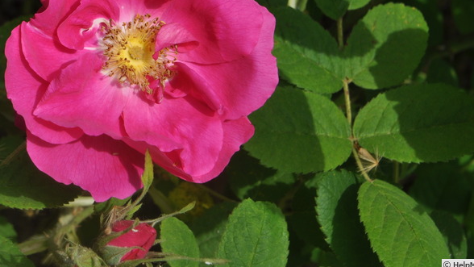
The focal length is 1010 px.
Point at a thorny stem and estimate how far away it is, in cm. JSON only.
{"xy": [349, 108], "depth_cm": 28.0}
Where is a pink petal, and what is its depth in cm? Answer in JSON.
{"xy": [90, 164], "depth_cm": 25.4}
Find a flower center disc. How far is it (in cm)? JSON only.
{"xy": [137, 53], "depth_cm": 27.8}
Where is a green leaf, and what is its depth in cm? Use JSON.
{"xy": [422, 124], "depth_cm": 27.4}
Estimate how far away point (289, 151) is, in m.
0.270
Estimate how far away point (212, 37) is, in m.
0.259
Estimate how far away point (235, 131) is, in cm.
25.6
